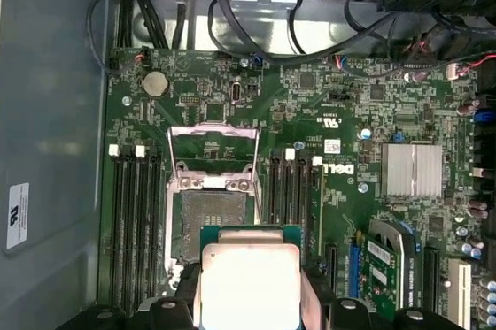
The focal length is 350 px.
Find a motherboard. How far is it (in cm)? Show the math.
Location: (215, 165)
Edge pixels: (103, 175), (477, 200)
Size in the image = √((477 − 103)² + (200 − 175)²) = 375 px
Real size ≈ 30.6 cm
Depth = focal length × real size ÷ size in the image = 350 × 30.6 ÷ 375 = 28.6 cm
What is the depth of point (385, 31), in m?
0.287
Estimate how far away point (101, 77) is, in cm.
27.9
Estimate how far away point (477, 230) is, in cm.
28.4
